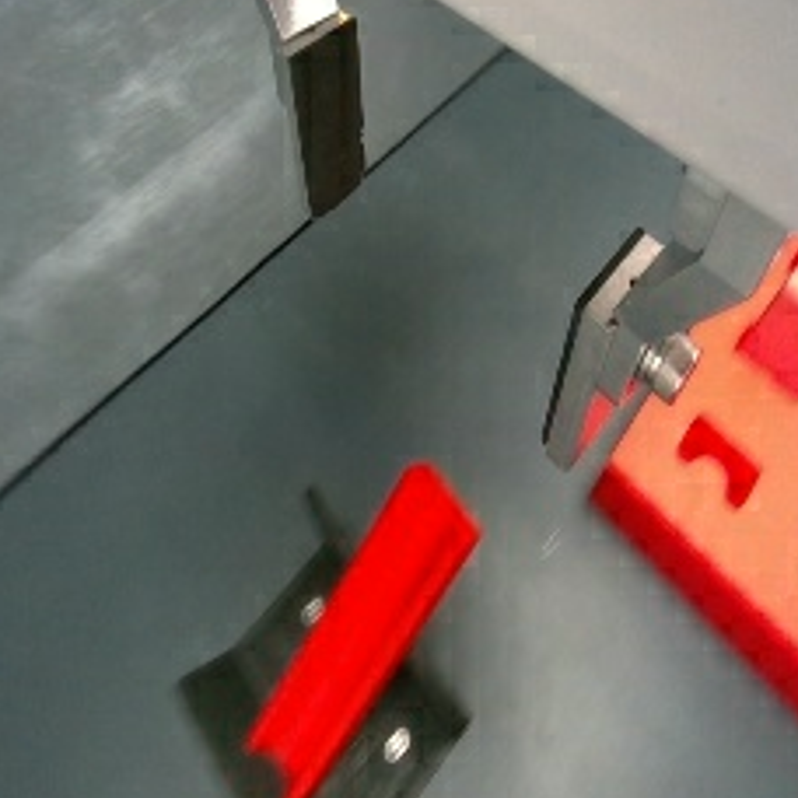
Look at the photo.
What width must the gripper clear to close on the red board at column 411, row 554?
4.4 centimeters
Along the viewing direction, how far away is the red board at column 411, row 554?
26.3 centimeters
